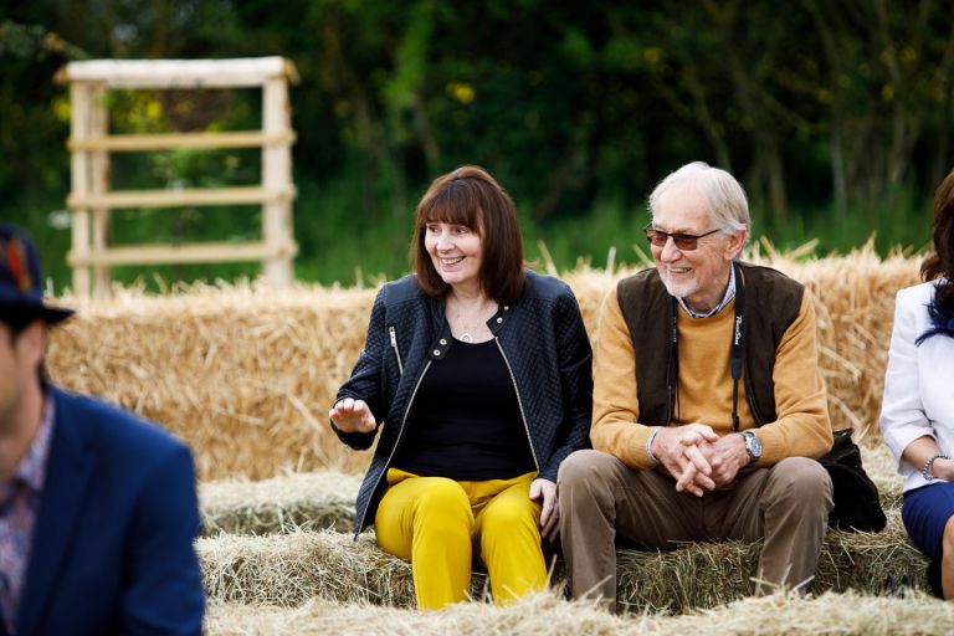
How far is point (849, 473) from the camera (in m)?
7.090
